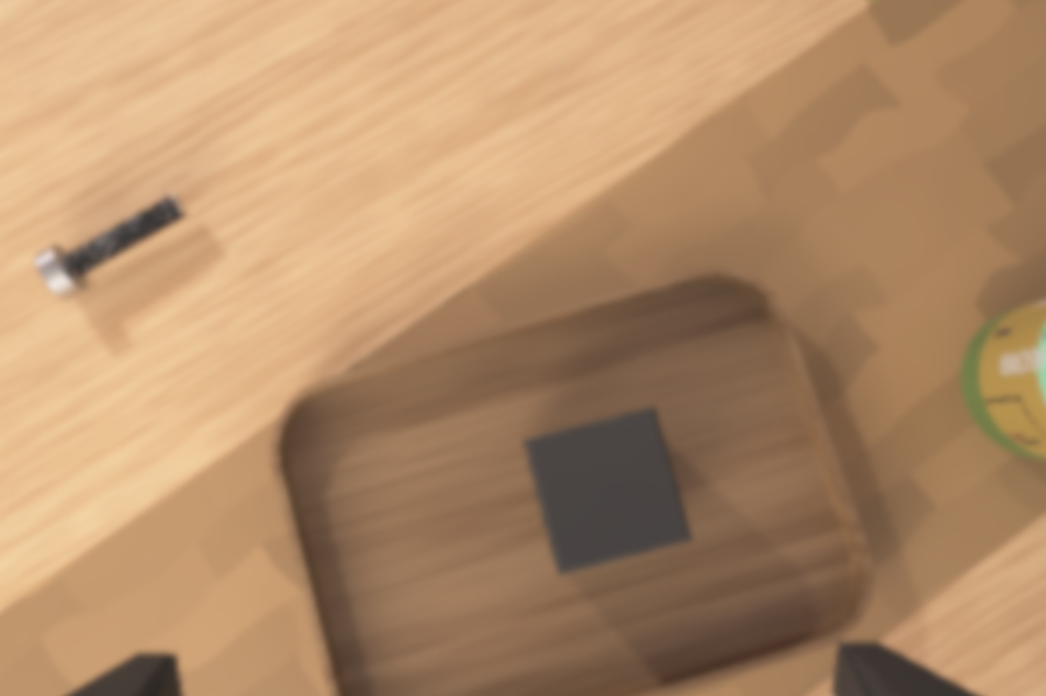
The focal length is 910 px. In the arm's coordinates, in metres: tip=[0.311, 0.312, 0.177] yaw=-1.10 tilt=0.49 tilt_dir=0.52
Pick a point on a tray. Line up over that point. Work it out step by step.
Tray: pixel (467, 543)
Spot straight below the gripper: (510, 537)
Error right in the image ≈ -0.017 m
Error up in the image ≈ -0.003 m
Image right, in the arm's axes = (cos(yaw), sin(yaw)) = (cos(-1.10), sin(-1.10)) = (0.454, -0.891)
Image up, in the arm's axes = (-sin(yaw), cos(yaw)) = (0.891, 0.454)
Move = error right × image right + error up × image up = -0.017 × (0.454, -0.891) + (-0.003) × (0.891, 0.454) = (-0.010, 0.014) m
New position = tip + move = (0.311, 0.312) + (-0.010, 0.014) = (0.301, 0.326) m
Distance to move = √((-0.010)² + 0.014²) = 0.017 m
Lined up to begin with (within 0.02 m)? 0.017 < 0.02, so yes
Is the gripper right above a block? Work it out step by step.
Block: pixel (606, 491)
Spot straight below the gripper: (510, 537)
Error right in the image ≈ 0.033 m
Error up in the image ≈ 0.019 m
Image right, in the arm's axes = (cos(yaw), sin(yaw)) = (cos(-1.10), sin(-1.10)) = (0.454, -0.891)
Image up, in the arm's axes = (-sin(yaw), cos(yaw)) = (0.891, 0.454)
Move = error right × image right + error up × image up = 0.033 × (0.454, -0.891) + 0.019 × (0.891, 0.454) = (0.032, -0.021) m
New position = tip + move = (0.311, 0.312) + (0.032, -0.021) = (0.343, 0.291) m
Distance to move = √(0.032² + (-0.021)²) = 0.038 m
Lined up (within 0.02 m)? 0.038 ≥ 0.02, so no
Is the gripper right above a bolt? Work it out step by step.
Bolt: pixel (103, 250)
Spot straight below the gripper: (510, 537)
Error right in the image ≈ -0.163 m
Error up in the image ≈ 0.117 m
Image right, in the arm's axes = (cos(yaw), sin(yaw)) = (cos(-1.10), sin(-1.10)) = (0.454, -0.891)
Image up, in the arm's axes = (-sin(yaw), cos(yaw)) = (0.891, 0.454)
Move = error right × image right + error up × image up = -0.163 × (0.454, -0.891) + 0.117 × (0.891, 0.454) = (0.030, 0.198) m
New position = tip + move = (0.311, 0.312) + (0.030, 0.198) = (0.341, 0.510) m
Distance to move = √(0.030² + 0.198²) = 0.200 m
Lined up (within 0.02 m)? 0.200 ≥ 0.02, so no
